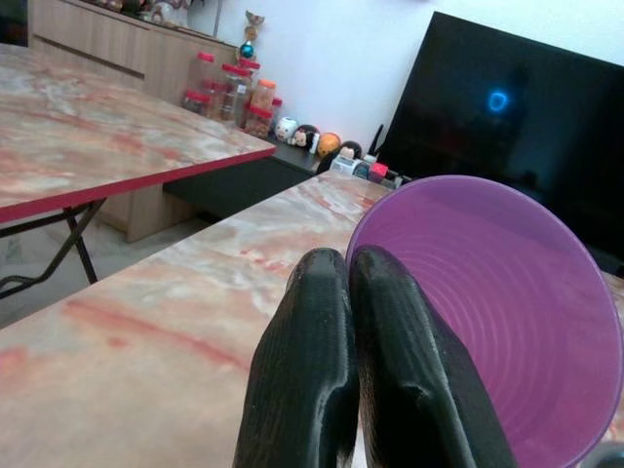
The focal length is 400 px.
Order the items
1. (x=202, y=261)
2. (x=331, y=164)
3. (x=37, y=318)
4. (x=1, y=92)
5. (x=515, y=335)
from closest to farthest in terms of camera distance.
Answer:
(x=515, y=335) < (x=37, y=318) < (x=202, y=261) < (x=1, y=92) < (x=331, y=164)

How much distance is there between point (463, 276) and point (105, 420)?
0.218 metres

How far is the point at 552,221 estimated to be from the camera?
10.6 cm

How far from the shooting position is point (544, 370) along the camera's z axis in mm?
112

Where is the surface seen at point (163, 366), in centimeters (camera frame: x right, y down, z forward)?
(-10.7, 9.0, 27.8)

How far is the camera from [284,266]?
1.498 ft

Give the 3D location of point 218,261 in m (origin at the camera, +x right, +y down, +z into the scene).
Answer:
(-0.104, 0.027, 0.425)

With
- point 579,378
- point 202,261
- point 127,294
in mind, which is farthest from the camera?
point 202,261

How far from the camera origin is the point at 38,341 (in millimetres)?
268

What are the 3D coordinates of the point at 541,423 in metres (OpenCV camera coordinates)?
(0.057, 0.047, 0.101)

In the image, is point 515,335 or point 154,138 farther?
point 154,138

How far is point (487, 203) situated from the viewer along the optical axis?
0.115 metres

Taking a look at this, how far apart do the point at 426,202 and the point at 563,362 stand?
57 mm

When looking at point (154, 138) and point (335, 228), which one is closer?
point (335, 228)

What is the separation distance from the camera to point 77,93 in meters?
0.903

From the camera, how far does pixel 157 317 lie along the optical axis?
321mm

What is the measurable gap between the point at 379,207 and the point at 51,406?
0.768ft

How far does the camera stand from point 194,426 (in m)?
0.244

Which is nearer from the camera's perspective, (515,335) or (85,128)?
(515,335)

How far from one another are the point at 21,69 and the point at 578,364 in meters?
1.221

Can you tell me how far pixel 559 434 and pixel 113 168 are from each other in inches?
24.43

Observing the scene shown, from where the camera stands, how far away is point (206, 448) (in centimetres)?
23.3
